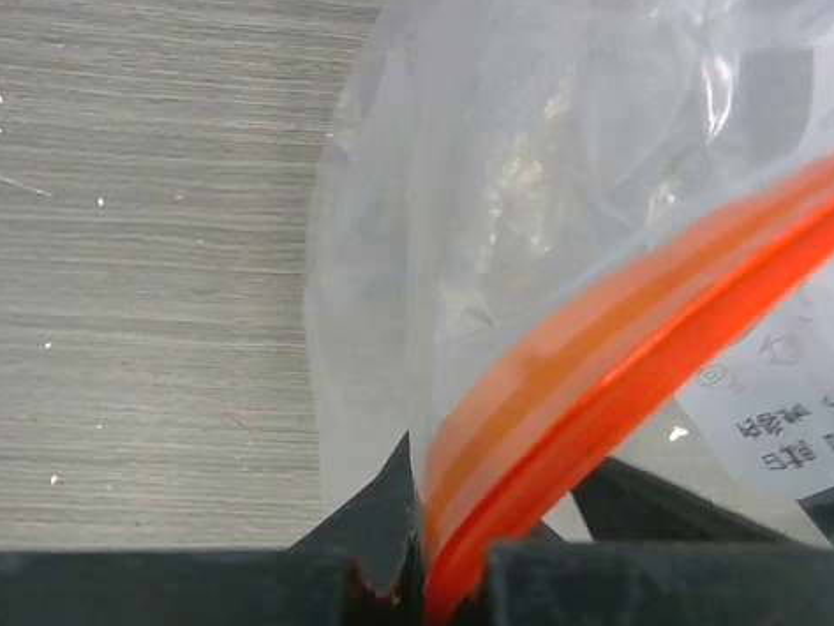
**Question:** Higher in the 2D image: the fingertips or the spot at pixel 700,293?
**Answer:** In the 2D image, the spot at pixel 700,293 appears higher than the fingertips.

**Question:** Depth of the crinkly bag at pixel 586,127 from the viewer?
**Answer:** 349 mm or so.

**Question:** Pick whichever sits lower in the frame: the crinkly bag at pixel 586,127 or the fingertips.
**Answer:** The fingertips are lower in the frame.

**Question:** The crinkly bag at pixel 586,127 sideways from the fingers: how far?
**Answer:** Roughly 72 mm right.

